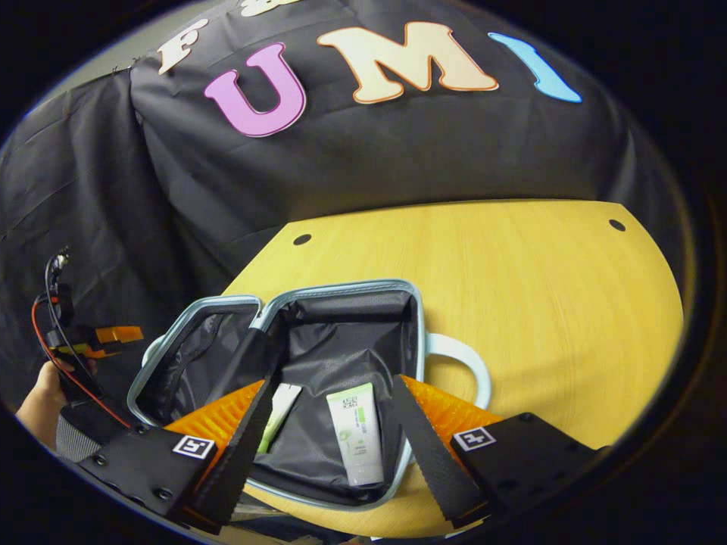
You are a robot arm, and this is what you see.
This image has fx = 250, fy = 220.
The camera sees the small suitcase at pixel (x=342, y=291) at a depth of 14 inches.
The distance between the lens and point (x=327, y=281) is 20 inches.
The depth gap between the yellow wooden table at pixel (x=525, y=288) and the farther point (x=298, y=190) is 11 inches.
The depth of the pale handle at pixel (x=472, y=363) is 9 inches.
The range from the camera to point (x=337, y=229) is 26 inches.
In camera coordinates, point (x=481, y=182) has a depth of 22 inches.
